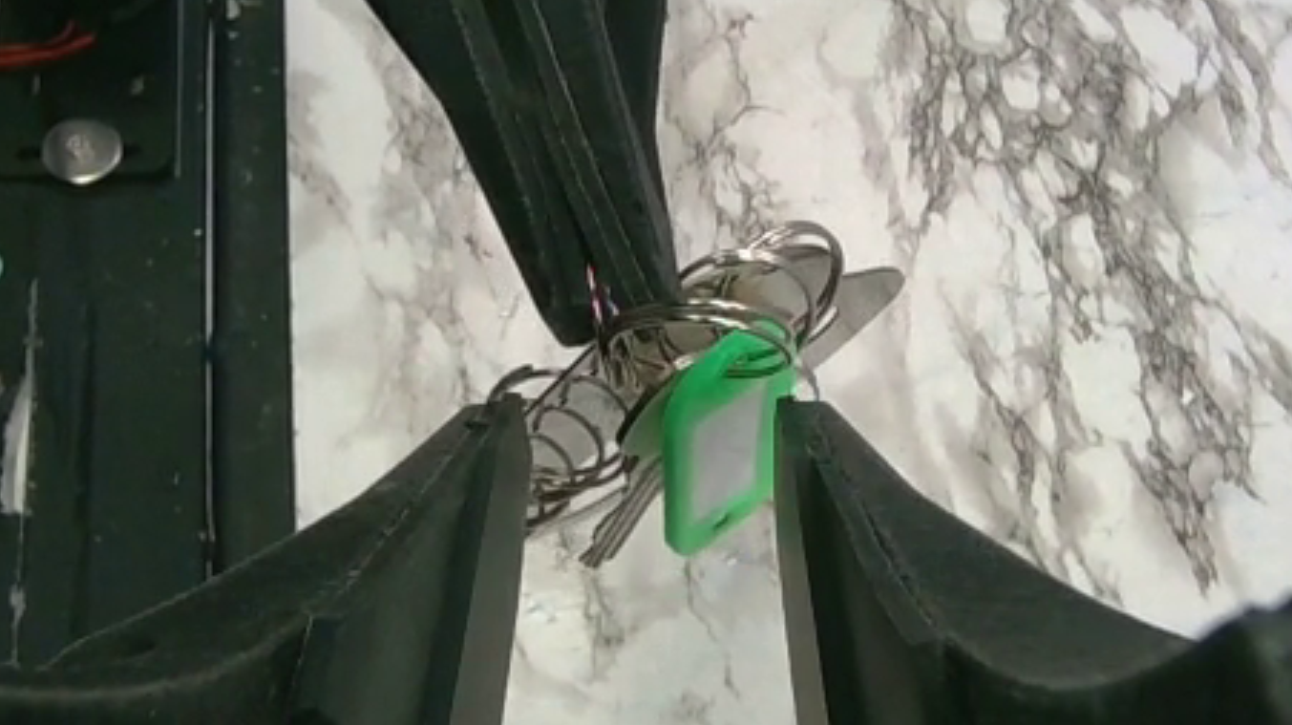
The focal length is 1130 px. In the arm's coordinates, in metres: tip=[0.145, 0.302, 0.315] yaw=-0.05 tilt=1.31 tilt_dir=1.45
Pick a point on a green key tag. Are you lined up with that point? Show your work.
Green key tag: pixel (723, 399)
Spot straight below the gripper: (642, 433)
Offset right in the image ≈ 0.011 m
Offset up in the image ≈ 0.005 m
Image right, in the arm's axes = (cos(yaw), sin(yaw)) = (cos(-0.05), sin(-0.05)) = (0.999, -0.050)
Image up, in the arm's axes = (-sin(yaw), cos(yaw)) = (0.050, 0.999)
Move = offset right * image right + offset up * image up = 0.011 * (0.999, -0.050) + 0.005 * (0.050, 0.999) = (0.011, 0.004) m
Target = tip + move = (0.145, 0.302) + (0.011, 0.004) = (0.156, 0.306) m
Length of the move = sqrt(0.011^2 + 0.004^2) = 0.012 m
Lined up (within 0.02 m)? 0.012 < 0.02, so yes
